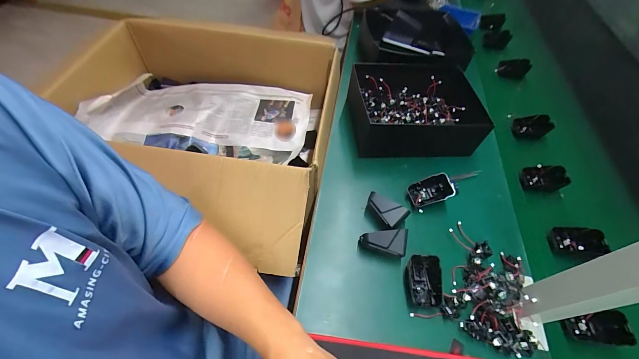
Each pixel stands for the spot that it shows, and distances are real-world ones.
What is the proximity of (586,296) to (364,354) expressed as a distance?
0.255 metres

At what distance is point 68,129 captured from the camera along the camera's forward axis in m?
0.245

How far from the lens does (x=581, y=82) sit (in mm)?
1438

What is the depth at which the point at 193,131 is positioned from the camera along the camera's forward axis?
0.650 metres

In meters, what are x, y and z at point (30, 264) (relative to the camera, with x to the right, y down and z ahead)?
(-0.193, 0.057, 0.193)

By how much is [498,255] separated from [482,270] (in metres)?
0.053

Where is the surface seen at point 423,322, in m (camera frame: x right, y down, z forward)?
(0.144, 0.198, 0.398)

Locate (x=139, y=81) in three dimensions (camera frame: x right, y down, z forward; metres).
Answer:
(-0.430, -0.235, 0.687)

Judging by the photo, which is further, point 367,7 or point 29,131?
point 367,7

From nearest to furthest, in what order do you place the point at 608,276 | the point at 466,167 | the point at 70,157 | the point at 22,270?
the point at 22,270
the point at 70,157
the point at 608,276
the point at 466,167

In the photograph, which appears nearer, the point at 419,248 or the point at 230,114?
the point at 419,248

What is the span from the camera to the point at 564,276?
0.336 meters

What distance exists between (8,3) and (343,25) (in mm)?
1867

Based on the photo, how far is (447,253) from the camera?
1.490 feet

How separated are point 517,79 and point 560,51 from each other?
109.7 centimetres

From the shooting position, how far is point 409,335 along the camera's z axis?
38.7cm

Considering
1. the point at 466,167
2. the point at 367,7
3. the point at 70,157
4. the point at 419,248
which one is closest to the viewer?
the point at 70,157

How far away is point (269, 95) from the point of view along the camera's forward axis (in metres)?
0.718

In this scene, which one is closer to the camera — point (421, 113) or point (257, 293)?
point (257, 293)

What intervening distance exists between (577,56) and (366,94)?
147.8cm

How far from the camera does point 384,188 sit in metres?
0.529

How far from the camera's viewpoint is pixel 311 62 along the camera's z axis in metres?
0.651

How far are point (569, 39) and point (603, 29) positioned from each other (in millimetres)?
123
